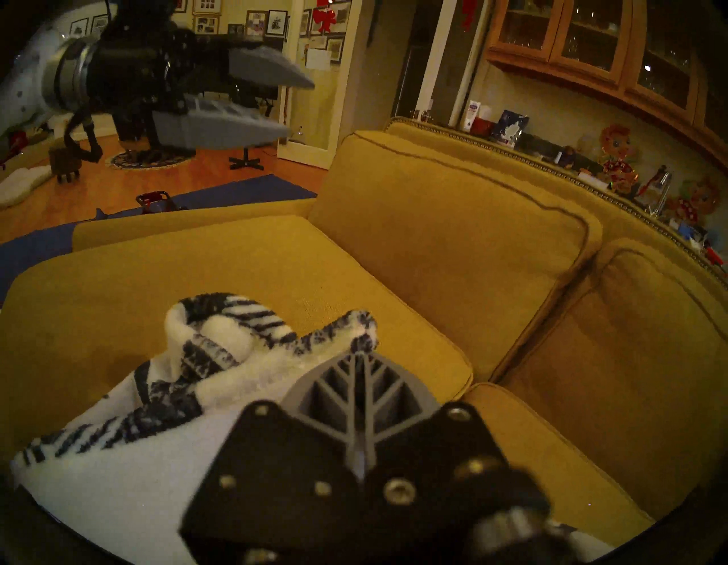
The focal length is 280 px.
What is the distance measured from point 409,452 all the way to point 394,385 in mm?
30

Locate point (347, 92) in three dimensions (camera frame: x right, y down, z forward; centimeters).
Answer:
(-12.3, -213.2, 297.3)

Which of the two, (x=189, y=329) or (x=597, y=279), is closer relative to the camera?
(x=189, y=329)

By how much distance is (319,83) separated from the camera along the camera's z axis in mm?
3037

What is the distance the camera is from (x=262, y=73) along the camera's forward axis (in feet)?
0.717

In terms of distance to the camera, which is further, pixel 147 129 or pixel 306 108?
pixel 306 108

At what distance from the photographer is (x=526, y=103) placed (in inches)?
64.70

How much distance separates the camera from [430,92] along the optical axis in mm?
1523

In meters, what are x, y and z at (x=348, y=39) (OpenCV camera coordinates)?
(-0.110, -2.587, 2.649)

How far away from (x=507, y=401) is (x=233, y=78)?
50.9 cm

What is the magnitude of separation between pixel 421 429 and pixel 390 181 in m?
0.580

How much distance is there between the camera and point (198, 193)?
7.244ft

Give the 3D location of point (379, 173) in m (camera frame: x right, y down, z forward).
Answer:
(0.047, -0.240, 0.616)

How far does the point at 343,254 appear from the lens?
1.948ft

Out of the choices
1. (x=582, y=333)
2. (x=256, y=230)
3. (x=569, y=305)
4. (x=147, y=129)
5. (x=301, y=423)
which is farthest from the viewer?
(x=256, y=230)

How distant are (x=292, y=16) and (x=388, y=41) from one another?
3.760 ft

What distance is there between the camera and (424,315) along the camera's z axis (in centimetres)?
49.0

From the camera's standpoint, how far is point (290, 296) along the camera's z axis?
1.448 ft

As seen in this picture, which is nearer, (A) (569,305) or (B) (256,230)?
(A) (569,305)

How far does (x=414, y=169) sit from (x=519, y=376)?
1.451ft

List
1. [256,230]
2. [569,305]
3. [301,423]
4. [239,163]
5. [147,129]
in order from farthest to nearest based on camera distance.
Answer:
1. [239,163]
2. [256,230]
3. [569,305]
4. [147,129]
5. [301,423]

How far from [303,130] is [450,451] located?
391.1 cm

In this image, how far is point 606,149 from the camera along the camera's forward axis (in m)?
1.366
